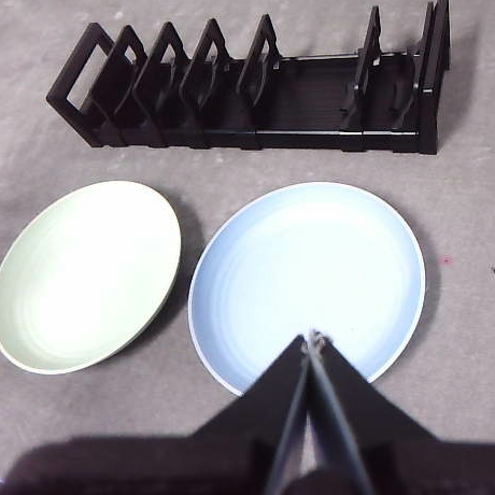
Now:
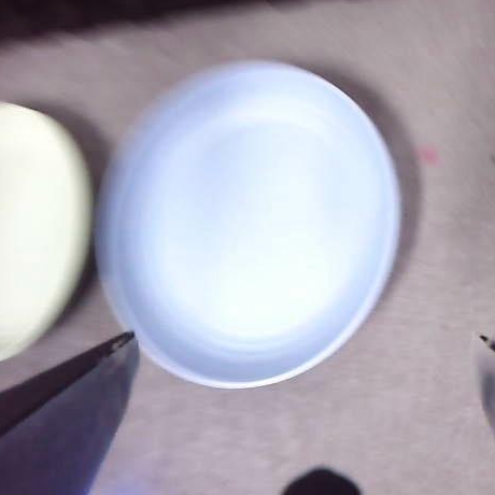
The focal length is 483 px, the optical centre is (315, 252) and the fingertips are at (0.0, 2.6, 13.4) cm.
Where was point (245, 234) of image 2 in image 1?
[303, 295]
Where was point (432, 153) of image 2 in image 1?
[447, 258]
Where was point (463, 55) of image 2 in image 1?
[475, 201]
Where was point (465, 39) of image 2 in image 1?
[477, 192]
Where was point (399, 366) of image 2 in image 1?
[413, 413]
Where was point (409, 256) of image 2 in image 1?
[428, 329]
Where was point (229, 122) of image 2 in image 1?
[302, 219]
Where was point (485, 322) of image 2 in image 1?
[483, 384]
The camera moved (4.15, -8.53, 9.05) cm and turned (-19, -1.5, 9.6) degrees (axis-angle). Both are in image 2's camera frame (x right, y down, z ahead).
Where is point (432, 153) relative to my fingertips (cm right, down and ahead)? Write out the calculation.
Same point in image 1: (447, 258)
Lens distortion: small
Corrected for the turn = (447, 258) rotated by (19, 1.5, -9.6) degrees = (454, 67)
Shift in y = 67 − 153 = -86 px
Pixels from centre = 67 − 252 = -185 px
Depth = (focal length × move down − pixels from centre × move ahead) ÷ shift = (483 × (-8.53) − (-185) × 9.05) ÷ (-86) = (-4119.99 − (-1674.25)) ÷ (-86) = -2445.74 ÷ (-86) = 28.4 cm
Right of the camera = (x − centre x) × depth ÷ focal length = (432 − 315) × 28.4 ÷ 483 = 6.9 cm
Down from the camera = (y − centre y) × depth ÷ focal length = (153 − 252) × 28.4 ÷ 483 = -5.8 cm
From the fingertips = (right, down, depth) − fingertips = (6.9, -5.8, 28.4) − (0.0, 2.6, 13.4) = (6.9, -8.4, 15.0) cm
Between the fingers? no
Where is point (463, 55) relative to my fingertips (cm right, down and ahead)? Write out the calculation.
Same point in image 1: (475, 201)
Lens distortion: small
Corrected for the turn = (475, 201) rotated by (19, 1.5, -9.6) degrees = (481, -6)
Shift in y = -6 − 55 = -61 px
Pixels from centre = -6 − 252 = -258 px
Depth = (focal length × move down − pixels from centre × move ahead) ÷ shift = (483 × (-8.53) − (-258) × 9.05) ÷ (-61) = (-4119.99 − (-2334.9)) ÷ (-61) = -1785.09 ÷ (-61) = 29.3 cm
Right of the camera ≈ 8.9 cm
Down from the camera ≈ -11.8 cm
From the fingertips = (right, down, depth) − fingertips = (8.9, -11.8, 29.3) − (0.0, 2.6, 13.4) = (8.9, -14.4, 15.9) cm
Between the fingers? no
